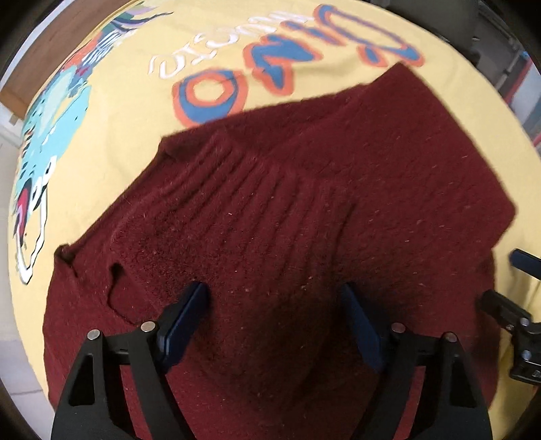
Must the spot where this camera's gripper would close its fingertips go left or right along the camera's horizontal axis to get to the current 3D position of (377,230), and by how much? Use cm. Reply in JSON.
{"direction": "right", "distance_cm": 5.4}

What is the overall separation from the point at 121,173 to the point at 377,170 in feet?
0.627

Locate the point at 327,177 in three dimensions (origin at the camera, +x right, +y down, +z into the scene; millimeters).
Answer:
(30, -27, 107)

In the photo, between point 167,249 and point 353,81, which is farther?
point 353,81

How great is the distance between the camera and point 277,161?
11.3cm

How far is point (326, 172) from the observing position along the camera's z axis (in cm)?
10.8

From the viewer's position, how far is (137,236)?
0.108m

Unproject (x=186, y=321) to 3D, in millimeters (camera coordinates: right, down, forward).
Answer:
(-35, 38, 74)

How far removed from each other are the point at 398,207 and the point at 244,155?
0.092m

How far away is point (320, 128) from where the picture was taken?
0.380 ft

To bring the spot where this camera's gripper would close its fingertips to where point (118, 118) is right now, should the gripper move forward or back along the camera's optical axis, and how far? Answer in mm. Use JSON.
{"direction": "forward", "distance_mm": 33}

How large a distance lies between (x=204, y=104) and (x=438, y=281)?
205mm

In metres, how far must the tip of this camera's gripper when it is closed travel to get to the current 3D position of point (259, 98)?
0.133

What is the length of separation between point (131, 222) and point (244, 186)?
0.255ft

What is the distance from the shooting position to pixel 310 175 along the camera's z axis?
4.27 inches

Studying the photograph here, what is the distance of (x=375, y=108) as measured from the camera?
115mm

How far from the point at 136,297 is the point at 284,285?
0.313ft

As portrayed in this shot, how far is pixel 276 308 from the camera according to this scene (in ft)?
0.312

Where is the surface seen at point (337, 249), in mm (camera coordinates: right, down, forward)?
(33, 11, 99)

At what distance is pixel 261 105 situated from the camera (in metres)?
0.134

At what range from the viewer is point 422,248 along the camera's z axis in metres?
0.092

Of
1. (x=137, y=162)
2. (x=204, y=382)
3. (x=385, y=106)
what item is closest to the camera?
(x=204, y=382)

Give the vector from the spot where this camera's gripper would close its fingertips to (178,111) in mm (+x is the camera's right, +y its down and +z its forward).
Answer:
(-79, -134, 14)

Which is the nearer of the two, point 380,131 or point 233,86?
point 380,131

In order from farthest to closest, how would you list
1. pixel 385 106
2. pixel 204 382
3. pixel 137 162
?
pixel 137 162 → pixel 385 106 → pixel 204 382

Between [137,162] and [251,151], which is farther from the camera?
[137,162]

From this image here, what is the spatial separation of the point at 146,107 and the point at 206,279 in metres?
0.182
